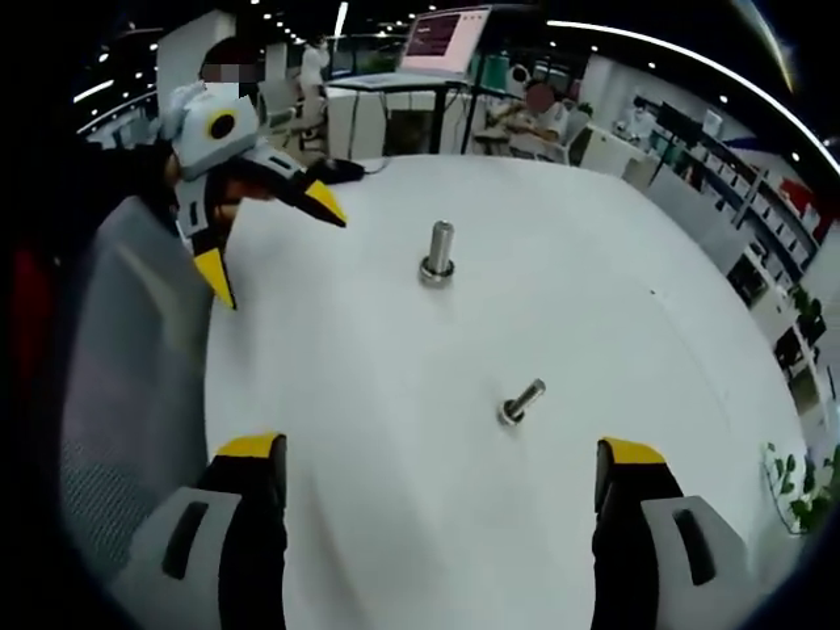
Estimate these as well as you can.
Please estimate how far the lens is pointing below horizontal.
51 degrees.

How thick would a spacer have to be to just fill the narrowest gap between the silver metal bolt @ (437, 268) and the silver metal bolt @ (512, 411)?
12.9 cm.

